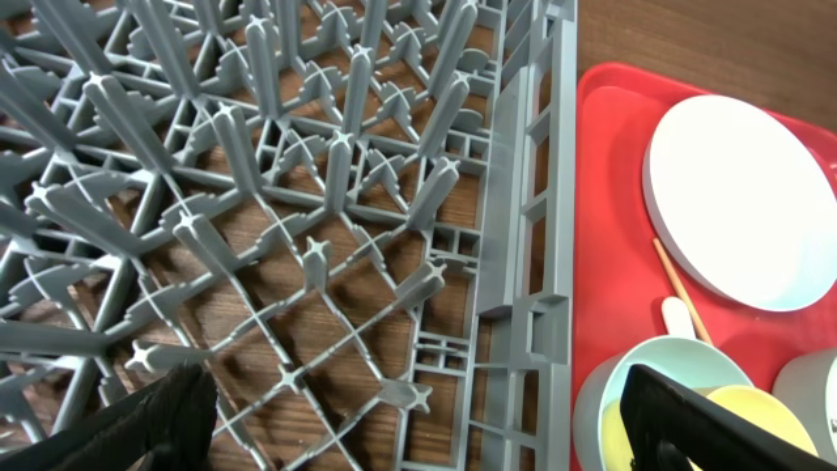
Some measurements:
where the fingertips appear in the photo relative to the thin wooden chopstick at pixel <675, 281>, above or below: below
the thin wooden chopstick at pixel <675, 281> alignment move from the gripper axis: 19.2 centimetres right and 9.7 centimetres down
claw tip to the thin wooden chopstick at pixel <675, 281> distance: 29.3 centimetres
